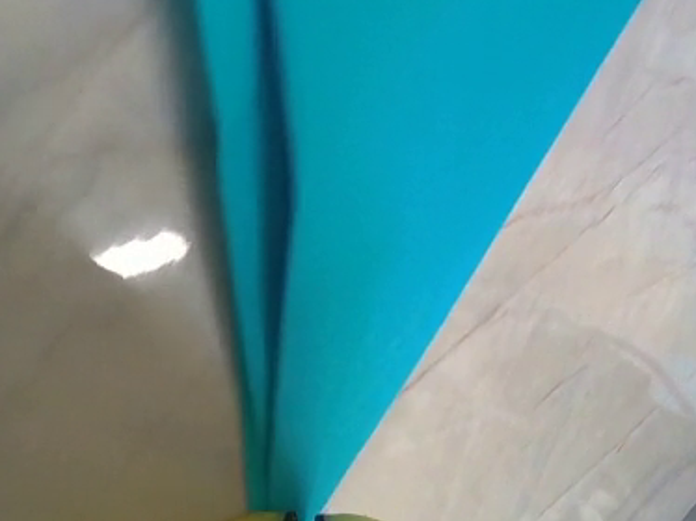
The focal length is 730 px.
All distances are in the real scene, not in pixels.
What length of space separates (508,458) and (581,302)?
0.106 ft

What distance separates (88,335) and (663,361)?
6.57 inches

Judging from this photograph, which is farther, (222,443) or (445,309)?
(445,309)

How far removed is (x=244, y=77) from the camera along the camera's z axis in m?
0.06

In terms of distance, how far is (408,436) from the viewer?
0.11 meters

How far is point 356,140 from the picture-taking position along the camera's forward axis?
0.08m

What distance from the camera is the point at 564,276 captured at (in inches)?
5.03

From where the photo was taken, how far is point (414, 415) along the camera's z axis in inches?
4.22

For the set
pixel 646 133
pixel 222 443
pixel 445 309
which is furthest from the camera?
pixel 646 133

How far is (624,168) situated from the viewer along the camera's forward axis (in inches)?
5.12

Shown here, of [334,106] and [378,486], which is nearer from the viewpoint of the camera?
[334,106]

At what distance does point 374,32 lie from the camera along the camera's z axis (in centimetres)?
7.2

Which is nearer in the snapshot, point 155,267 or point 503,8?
point 155,267

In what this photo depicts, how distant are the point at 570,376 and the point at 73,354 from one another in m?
0.11

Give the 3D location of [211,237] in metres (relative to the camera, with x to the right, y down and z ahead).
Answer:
(-0.013, -0.002, 0.067)

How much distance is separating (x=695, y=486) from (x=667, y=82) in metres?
0.21

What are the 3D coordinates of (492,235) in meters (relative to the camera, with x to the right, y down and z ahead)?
(0.020, -0.003, 0.104)

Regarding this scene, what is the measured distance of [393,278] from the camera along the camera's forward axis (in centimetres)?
9.0

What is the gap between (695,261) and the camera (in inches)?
7.08

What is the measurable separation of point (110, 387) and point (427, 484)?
0.224 ft

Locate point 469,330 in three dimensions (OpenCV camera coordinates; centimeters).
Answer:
(1.8, 1.0, 11.0)

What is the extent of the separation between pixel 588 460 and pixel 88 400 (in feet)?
0.47

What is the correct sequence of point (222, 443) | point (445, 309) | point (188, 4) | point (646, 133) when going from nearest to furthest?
point (188, 4) < point (222, 443) < point (445, 309) < point (646, 133)
